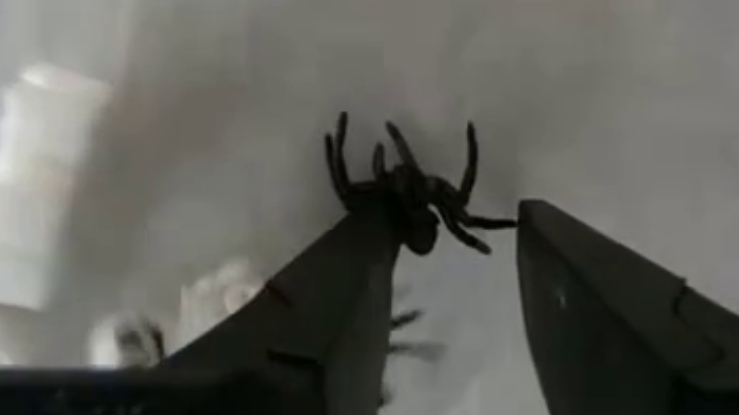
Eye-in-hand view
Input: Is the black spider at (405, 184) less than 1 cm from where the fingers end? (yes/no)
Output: no
